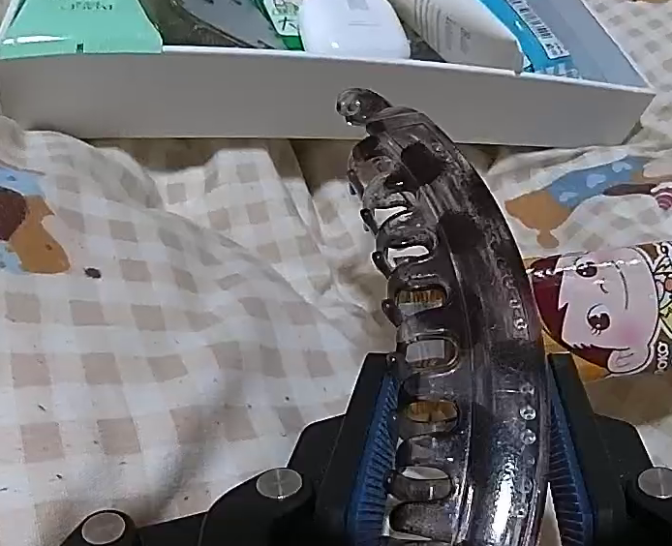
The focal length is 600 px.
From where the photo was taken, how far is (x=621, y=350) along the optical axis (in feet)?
0.45

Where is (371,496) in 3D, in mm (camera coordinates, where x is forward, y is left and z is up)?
(88, -4, -34)

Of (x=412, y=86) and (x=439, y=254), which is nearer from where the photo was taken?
(x=439, y=254)

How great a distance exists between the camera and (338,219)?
240 millimetres

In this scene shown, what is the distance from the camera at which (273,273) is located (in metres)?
0.19

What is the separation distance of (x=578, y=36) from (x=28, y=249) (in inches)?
10.91

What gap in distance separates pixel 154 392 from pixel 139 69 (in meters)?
0.10

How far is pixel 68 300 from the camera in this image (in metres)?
0.12

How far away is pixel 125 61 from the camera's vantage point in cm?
16.9

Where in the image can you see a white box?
[324,106]

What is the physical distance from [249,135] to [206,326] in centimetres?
9.6

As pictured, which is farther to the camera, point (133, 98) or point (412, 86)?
point (412, 86)

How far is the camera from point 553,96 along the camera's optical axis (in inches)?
8.76

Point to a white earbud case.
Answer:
(353,23)

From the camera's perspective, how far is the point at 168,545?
80 millimetres

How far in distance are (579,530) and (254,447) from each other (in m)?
0.07

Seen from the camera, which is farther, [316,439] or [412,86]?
[412,86]

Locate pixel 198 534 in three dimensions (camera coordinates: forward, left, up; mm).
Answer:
(82, 22, -39)

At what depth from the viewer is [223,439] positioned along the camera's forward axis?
117mm

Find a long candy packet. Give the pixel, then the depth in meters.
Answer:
(654, 304), 0.135 meters
